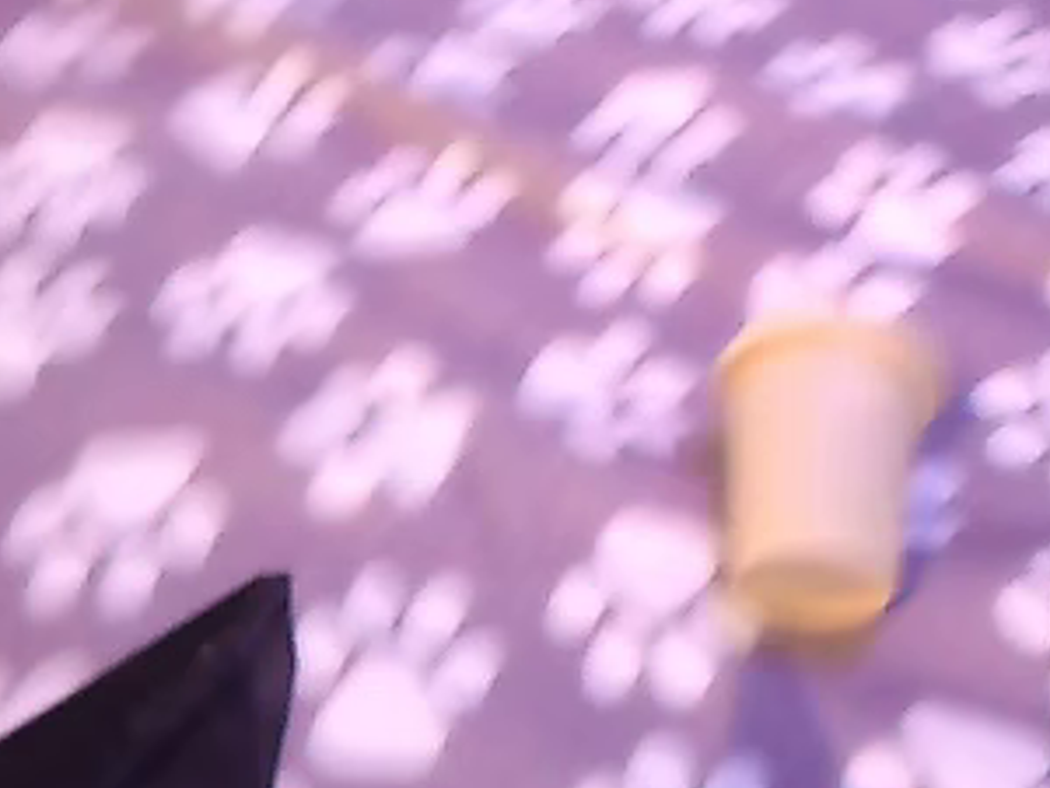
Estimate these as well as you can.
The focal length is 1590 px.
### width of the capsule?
2.8 centimeters.

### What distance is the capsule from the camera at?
24.3 centimeters.

